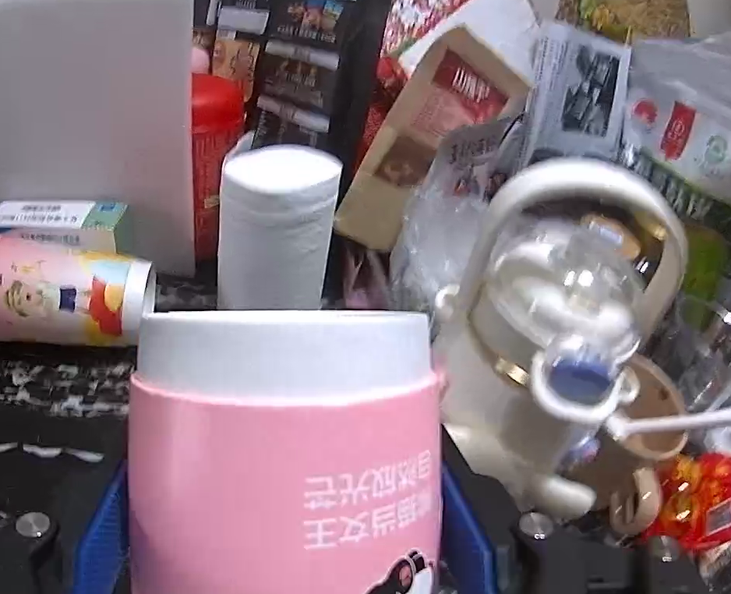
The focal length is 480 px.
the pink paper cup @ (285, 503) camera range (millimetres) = 71
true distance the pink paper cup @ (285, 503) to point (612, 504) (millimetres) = 265
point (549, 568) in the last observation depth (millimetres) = 67
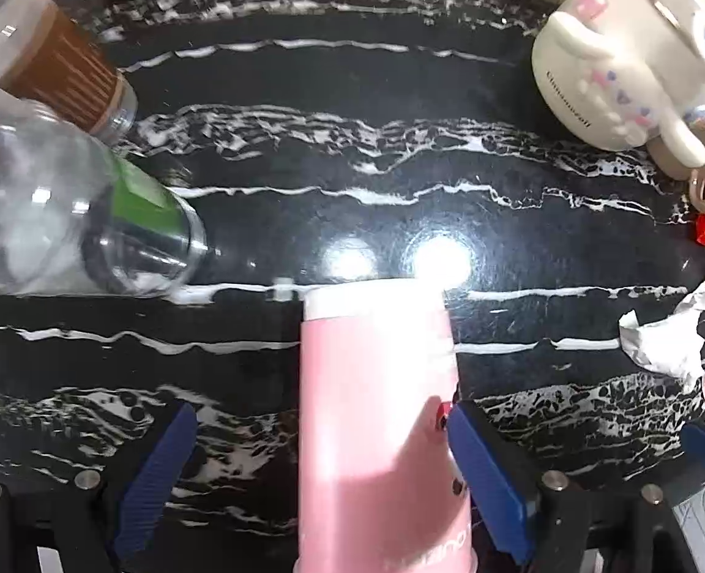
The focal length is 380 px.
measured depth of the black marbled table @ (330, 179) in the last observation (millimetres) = 203
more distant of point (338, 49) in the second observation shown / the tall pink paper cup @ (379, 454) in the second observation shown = point (338, 49) in the second observation shown
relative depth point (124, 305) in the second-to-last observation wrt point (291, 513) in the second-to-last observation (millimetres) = 216
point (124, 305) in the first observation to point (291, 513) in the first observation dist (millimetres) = 263
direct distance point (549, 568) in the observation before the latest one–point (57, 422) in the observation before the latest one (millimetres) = 304
